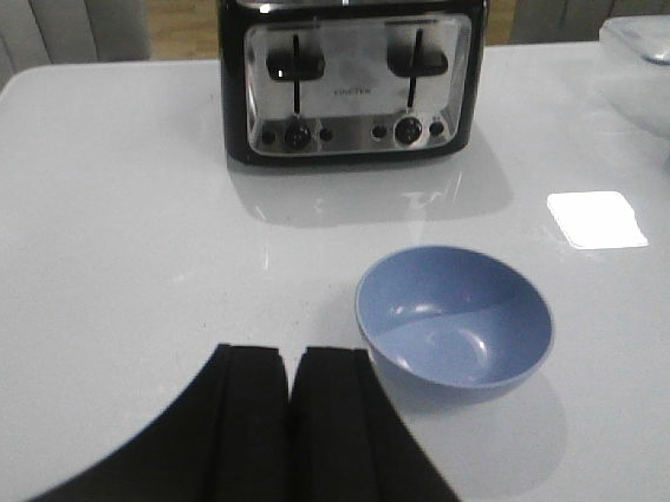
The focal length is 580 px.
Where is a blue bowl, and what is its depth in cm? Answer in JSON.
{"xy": [448, 315], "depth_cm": 46.1}
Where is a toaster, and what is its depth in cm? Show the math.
Position in the image: (330, 79)
Edge pixels: (221, 82), (476, 82)
Size in pixels = 476 - 221 = 255 px
True size ≈ 25.0 cm
Depth = focal length · true size / size in pixels = 580 · 25.0 / 255 = 56.9 cm
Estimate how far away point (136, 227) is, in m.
0.559
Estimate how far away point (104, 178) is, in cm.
62.1
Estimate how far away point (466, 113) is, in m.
0.591
